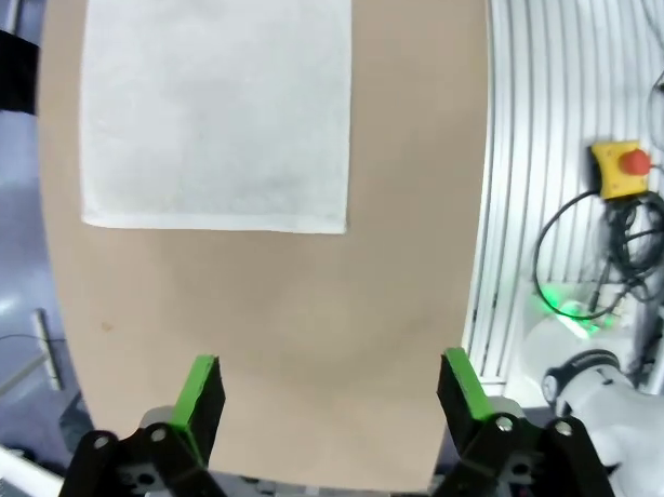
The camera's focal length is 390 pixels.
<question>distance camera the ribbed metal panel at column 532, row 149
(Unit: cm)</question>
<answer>Close to 51.3 cm.</answer>
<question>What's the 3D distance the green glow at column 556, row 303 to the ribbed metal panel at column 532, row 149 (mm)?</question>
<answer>Straight line: 243 mm.</answer>
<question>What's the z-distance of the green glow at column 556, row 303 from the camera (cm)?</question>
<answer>Close to 55.0 cm.</answer>
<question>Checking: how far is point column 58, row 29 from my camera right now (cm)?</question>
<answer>Maybe 39.7 cm.</answer>
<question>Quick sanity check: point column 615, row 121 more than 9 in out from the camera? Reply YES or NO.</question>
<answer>YES.</answer>
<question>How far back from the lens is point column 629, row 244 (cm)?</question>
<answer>Estimated at 52.4 cm.</answer>
